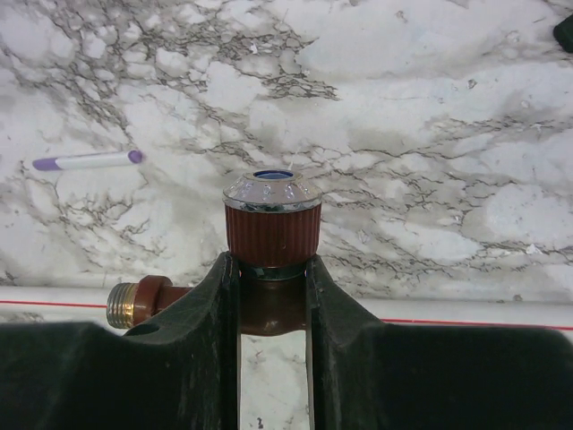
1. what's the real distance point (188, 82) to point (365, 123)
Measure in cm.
around 17 centimeters
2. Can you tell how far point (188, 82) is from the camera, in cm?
around 33 centimeters
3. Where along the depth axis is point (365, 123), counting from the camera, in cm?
around 29 centimeters
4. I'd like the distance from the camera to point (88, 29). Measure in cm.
around 36 centimeters
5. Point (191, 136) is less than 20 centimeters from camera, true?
no
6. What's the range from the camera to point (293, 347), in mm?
around 296 millimeters
